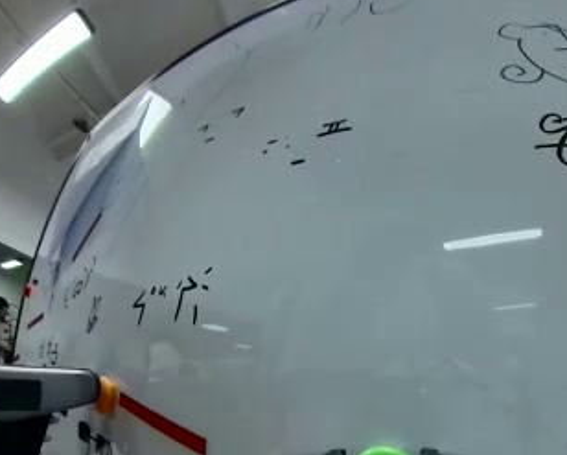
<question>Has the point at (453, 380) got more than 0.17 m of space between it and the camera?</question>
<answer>No.</answer>
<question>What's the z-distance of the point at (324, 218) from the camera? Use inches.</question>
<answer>6.1</answer>
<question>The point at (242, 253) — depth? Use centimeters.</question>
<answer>17.7</answer>
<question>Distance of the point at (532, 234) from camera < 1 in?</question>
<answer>No.</answer>
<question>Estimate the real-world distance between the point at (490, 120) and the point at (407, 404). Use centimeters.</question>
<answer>15.8</answer>
